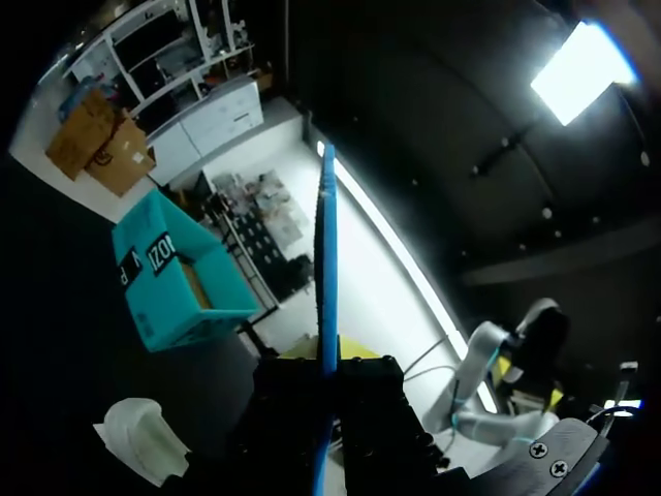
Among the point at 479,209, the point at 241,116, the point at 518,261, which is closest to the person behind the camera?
the point at 518,261

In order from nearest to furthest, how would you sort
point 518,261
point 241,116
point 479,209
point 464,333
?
1. point 518,261
2. point 479,209
3. point 241,116
4. point 464,333

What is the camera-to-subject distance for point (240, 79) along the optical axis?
1997 millimetres

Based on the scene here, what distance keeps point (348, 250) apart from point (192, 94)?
3.20 metres

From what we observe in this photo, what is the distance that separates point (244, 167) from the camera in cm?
338.7

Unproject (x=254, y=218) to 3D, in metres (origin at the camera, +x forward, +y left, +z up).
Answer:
(2.788, 1.049, 0.484)

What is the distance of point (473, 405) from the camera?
2.83m

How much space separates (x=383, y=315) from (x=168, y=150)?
3.83 m

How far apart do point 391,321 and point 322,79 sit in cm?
409.4

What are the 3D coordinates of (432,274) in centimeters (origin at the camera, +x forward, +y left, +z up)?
(301.4, -148.9, -29.8)

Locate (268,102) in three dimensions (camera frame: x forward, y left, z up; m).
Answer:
(3.065, 1.140, 2.686)

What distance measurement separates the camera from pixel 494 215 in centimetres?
204.3

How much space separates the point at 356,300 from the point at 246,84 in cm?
335.7

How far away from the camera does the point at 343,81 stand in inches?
105.11

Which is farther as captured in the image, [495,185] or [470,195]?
[470,195]

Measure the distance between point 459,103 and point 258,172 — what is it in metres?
3.18

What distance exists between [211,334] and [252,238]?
94.64 inches

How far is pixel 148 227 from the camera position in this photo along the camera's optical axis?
0.30 metres

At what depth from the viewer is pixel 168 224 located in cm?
43.3

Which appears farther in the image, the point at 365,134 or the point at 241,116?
the point at 365,134

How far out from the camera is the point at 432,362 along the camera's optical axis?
9.763ft

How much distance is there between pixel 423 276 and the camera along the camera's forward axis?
2.75 metres
